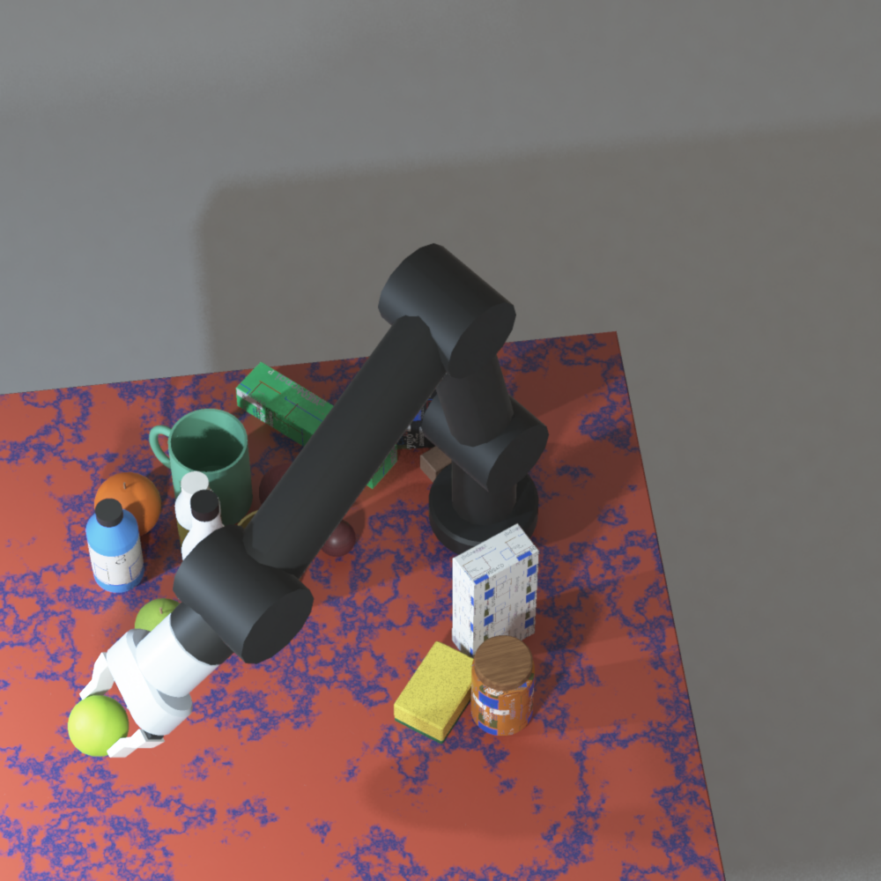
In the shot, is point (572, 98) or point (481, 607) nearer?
point (481, 607)

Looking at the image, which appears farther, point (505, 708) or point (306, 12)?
point (306, 12)

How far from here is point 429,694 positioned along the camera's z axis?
3205mm

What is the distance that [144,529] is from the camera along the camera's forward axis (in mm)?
3327

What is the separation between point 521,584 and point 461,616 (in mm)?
79

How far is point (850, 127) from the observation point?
459.7 centimetres

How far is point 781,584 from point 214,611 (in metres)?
1.431

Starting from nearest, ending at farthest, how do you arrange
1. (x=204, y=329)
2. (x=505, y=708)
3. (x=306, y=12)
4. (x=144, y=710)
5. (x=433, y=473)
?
(x=144, y=710) → (x=505, y=708) → (x=433, y=473) → (x=204, y=329) → (x=306, y=12)

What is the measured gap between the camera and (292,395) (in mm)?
3424

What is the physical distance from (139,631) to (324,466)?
0.263m

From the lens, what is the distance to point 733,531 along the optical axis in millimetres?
4181

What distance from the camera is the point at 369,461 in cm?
292.8

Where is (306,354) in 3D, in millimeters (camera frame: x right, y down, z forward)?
(-196, -126, 4354)

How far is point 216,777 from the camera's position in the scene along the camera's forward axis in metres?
3.188

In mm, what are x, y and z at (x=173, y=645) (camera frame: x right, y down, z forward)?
(-262, 201, 2921)

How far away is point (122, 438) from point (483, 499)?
1.464ft

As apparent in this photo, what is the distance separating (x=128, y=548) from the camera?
3255 mm
